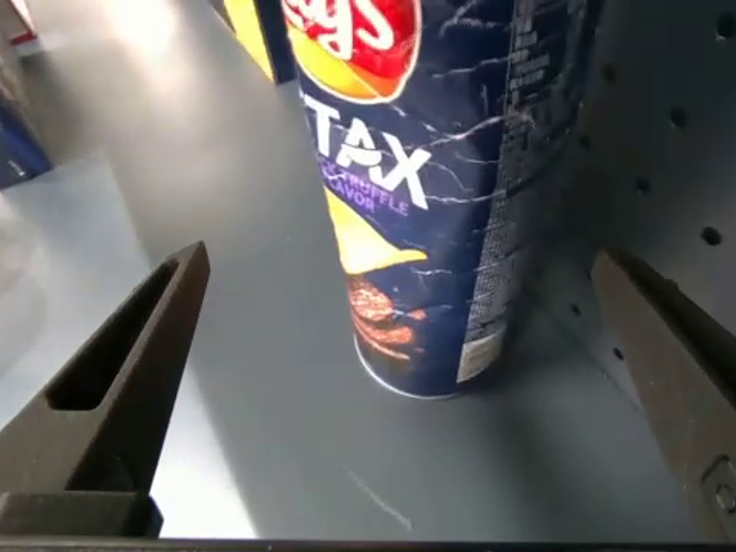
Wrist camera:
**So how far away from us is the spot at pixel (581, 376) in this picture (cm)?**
approximately 23.7 centimeters

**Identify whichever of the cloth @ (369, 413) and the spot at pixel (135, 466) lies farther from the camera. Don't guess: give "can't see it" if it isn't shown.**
can't see it

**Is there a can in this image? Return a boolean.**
true

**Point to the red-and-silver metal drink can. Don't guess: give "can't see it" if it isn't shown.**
can't see it

